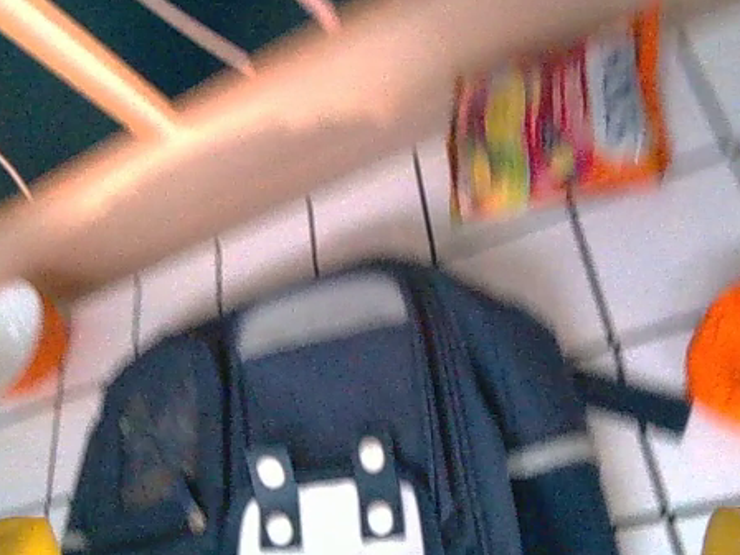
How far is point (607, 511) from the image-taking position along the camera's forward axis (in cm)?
32.5

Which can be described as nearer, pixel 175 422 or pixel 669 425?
pixel 669 425

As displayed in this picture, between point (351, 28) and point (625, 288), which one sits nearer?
point (625, 288)

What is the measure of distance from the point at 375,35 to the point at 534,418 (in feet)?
0.951

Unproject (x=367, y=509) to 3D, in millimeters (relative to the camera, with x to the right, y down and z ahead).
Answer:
(-1, 125, 346)

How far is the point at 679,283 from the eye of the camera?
386 mm

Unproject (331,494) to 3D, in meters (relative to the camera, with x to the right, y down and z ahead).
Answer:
(-0.022, 0.121, 0.357)

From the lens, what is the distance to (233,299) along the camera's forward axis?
0.558 metres

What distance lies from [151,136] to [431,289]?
0.281 m

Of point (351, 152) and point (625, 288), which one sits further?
point (351, 152)

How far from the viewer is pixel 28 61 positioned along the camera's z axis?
1.509 ft

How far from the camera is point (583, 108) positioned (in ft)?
1.396

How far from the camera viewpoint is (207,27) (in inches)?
17.81

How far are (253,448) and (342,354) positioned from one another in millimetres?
79

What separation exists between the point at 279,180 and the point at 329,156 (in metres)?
0.051

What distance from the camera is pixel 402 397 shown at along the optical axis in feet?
1.185

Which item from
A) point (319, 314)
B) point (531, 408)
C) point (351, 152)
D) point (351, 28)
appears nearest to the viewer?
point (531, 408)

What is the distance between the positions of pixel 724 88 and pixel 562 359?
212mm

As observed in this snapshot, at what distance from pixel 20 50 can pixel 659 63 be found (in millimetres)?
439

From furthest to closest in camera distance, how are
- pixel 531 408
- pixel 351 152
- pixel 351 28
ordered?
1. pixel 351 152
2. pixel 351 28
3. pixel 531 408

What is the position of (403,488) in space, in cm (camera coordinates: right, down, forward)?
(1.8, 11.2, 34.3)

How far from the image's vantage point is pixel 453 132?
0.484 meters

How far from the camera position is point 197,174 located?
57.0 cm
